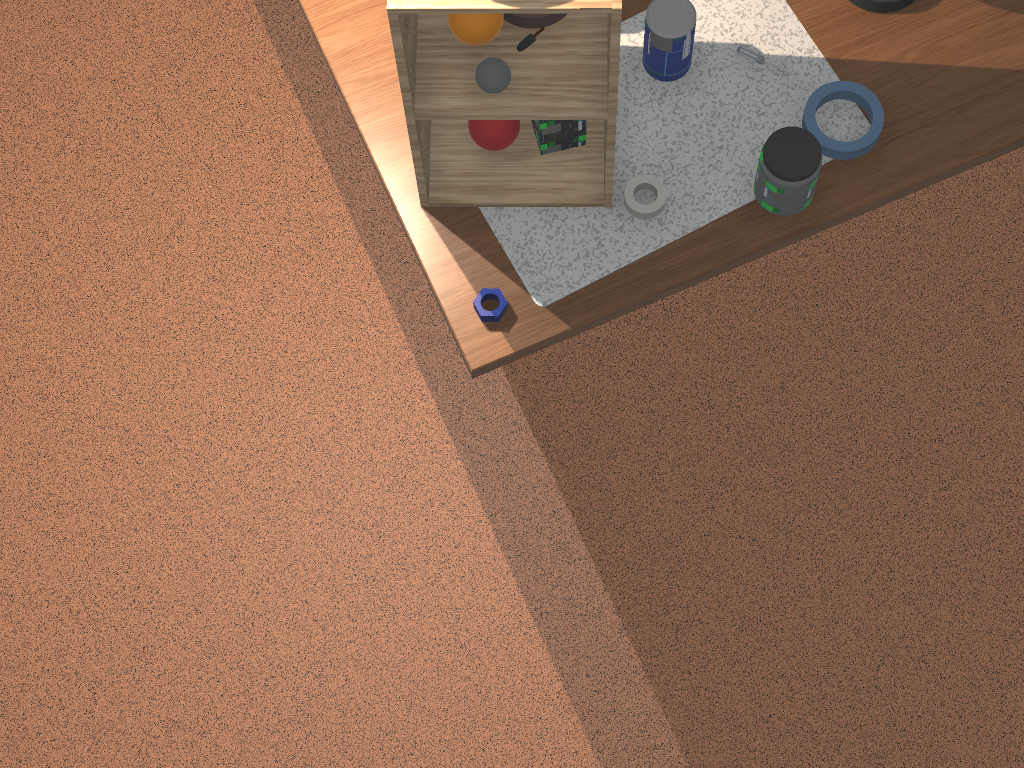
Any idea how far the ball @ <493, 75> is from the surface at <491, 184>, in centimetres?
~28 cm
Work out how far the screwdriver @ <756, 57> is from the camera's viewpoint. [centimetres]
~254 cm
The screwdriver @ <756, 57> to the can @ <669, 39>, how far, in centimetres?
~16 cm
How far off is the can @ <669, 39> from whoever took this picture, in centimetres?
~243 cm
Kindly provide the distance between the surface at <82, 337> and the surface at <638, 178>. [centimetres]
~134 cm
